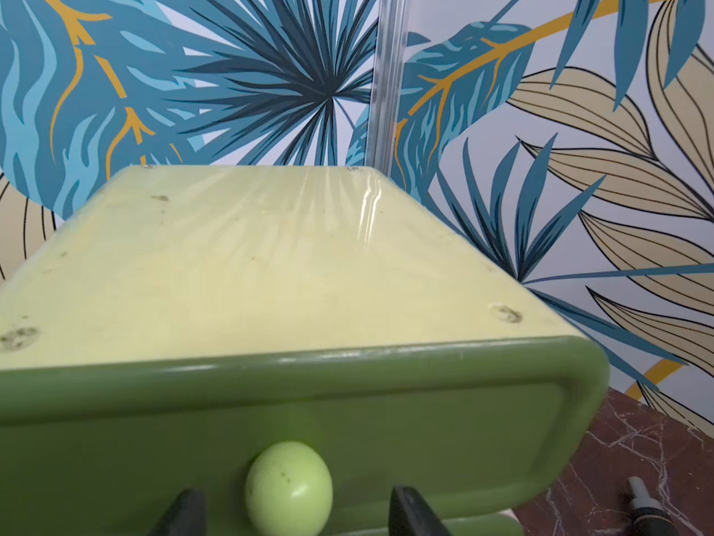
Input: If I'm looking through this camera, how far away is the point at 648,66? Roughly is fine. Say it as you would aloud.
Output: four hundred fifty-five millimetres
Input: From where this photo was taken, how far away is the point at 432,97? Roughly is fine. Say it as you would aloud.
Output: six hundred nineteen millimetres
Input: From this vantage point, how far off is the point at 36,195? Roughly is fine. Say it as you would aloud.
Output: three hundred thirty-eight millimetres
